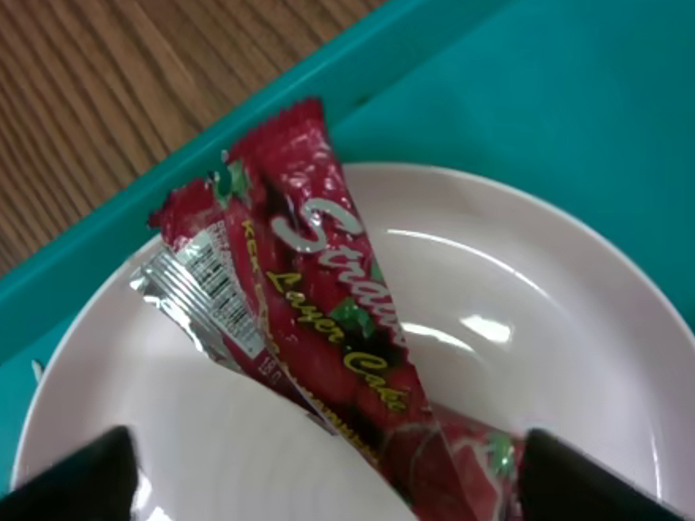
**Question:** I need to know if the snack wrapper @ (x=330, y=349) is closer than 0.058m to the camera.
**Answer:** No.

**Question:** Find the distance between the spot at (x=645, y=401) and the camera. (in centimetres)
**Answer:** ~13.6cm.

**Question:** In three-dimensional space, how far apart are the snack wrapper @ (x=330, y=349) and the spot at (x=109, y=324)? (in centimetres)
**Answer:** ~6.9cm.

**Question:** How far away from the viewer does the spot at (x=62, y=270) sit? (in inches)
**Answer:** ~5.5in.

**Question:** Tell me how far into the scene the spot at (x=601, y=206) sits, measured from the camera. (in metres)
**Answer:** ~0.155m.

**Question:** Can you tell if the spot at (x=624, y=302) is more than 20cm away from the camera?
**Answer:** No.

